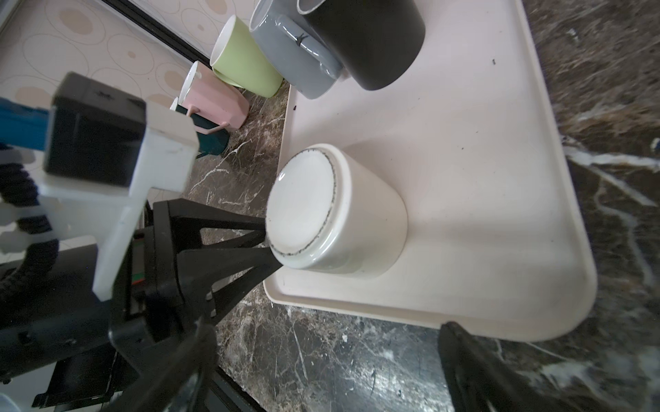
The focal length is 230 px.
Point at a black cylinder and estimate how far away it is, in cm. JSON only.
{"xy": [372, 32], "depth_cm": 19.4}
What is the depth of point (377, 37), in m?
0.199
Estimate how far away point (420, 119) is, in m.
0.202
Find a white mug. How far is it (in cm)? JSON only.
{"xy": [335, 212], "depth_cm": 13.0}
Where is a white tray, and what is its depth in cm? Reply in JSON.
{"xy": [454, 133], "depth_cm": 17.7}
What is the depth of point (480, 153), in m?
0.161
